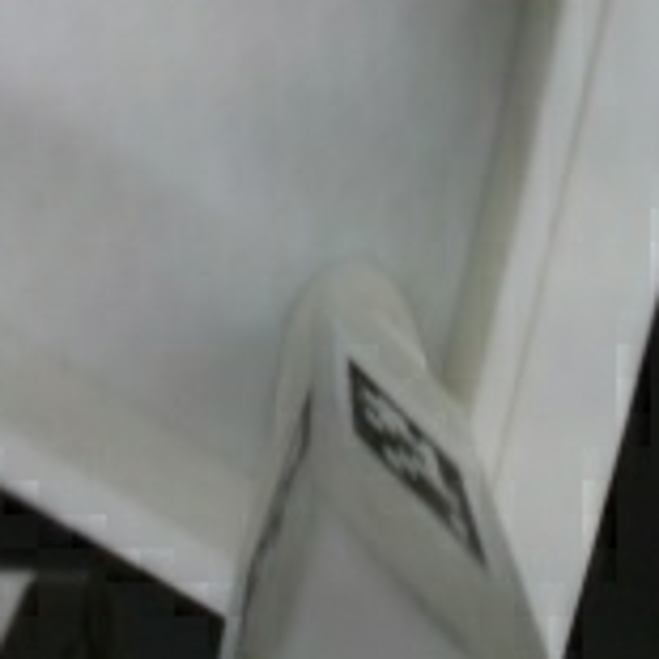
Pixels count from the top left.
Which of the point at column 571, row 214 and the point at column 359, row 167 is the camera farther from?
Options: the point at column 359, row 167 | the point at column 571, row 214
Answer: the point at column 359, row 167
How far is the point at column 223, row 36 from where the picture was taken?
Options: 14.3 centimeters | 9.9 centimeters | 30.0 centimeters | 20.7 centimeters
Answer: 14.3 centimeters
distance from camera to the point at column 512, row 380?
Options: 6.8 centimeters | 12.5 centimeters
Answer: 12.5 centimeters
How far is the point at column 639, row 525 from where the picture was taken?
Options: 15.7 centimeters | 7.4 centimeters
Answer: 15.7 centimeters
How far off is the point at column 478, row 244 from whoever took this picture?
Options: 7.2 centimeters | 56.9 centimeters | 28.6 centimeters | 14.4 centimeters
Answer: 14.4 centimeters
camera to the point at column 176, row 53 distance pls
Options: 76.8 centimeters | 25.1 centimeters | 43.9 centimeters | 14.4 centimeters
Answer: 14.4 centimeters
